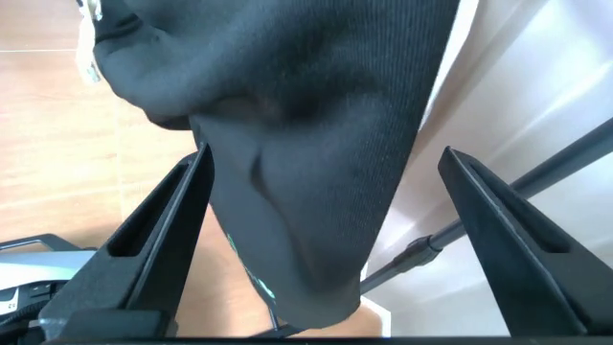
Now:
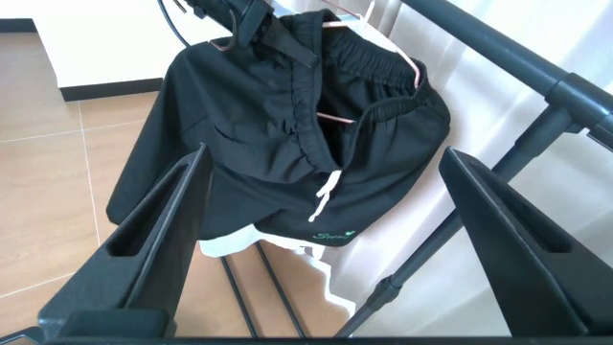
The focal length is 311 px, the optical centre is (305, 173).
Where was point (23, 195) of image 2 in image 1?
[48, 107]
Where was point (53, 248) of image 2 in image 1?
[74, 164]
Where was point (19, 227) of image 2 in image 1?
[44, 139]
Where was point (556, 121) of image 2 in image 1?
out of view
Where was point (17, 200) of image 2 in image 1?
[43, 112]
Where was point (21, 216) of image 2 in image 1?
[46, 128]
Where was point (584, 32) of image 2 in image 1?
out of view
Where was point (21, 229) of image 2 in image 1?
[45, 141]
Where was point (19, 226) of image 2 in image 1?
[44, 138]
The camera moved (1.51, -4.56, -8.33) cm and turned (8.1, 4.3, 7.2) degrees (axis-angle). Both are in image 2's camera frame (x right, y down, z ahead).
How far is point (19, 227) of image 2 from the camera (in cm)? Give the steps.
In image 1: (44, 139)
Lens distortion: small
Without the rotation = (44, 139) rotated by (-8.1, -4.3, -7.2) degrees = (1, 219)
Parallax in x = 1 - 19 = -18 px
Pixels from centre = 1 - 305 = -304 px
Depth = (focal length × move right - pixels from centre × move ahead) / parallax = (311 × 1.51 - (-304) × (-8.33)) / (-18) = (469.61 - 2532.32) / (-18) = -2062.71 / (-18) = 114.6 cm
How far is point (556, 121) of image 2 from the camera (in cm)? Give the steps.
In image 1: out of view, so can't triangulate
Depth by eye ≈ 34.4 cm
